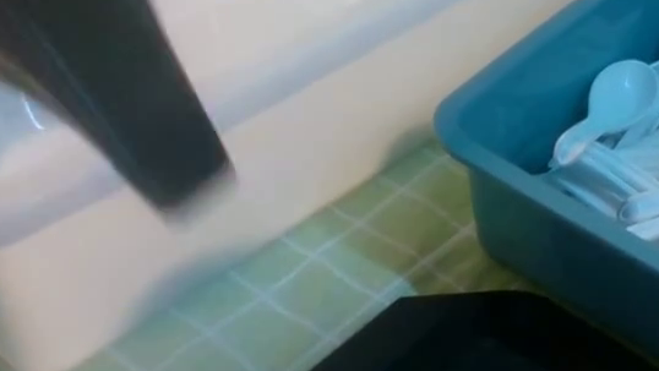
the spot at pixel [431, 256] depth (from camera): 62.0 centimetres
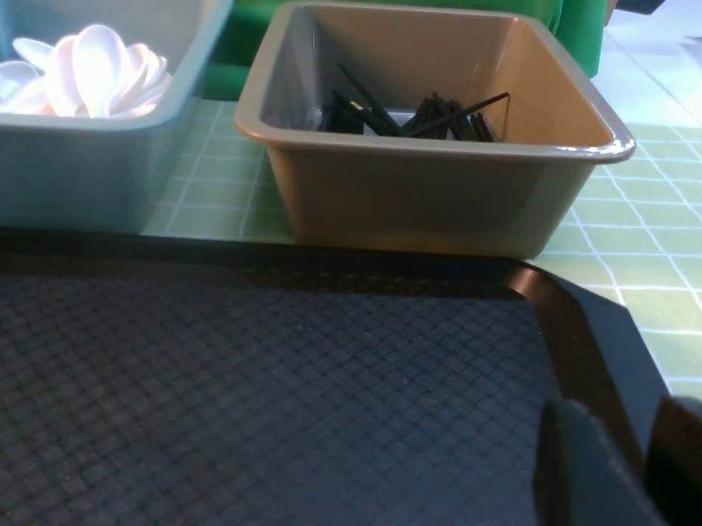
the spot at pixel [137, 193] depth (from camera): 41.3 centimetres
